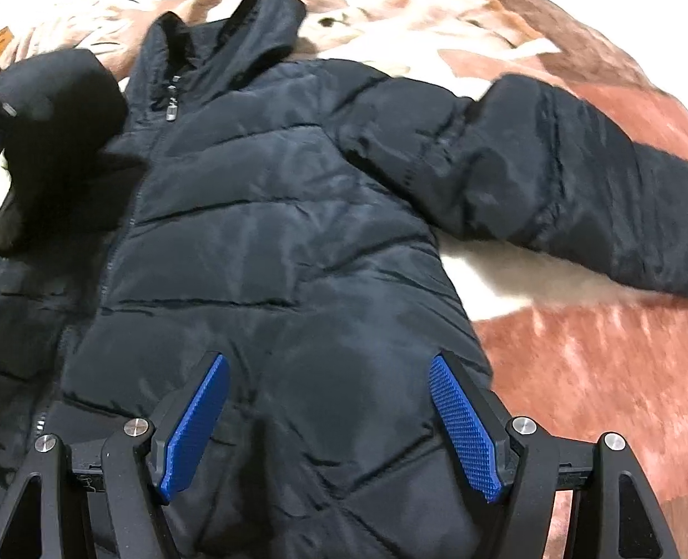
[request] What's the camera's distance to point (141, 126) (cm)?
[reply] 31.1
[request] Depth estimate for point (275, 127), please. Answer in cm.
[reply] 26.5
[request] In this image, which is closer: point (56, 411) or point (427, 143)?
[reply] point (56, 411)
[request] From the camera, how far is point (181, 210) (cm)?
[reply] 23.6
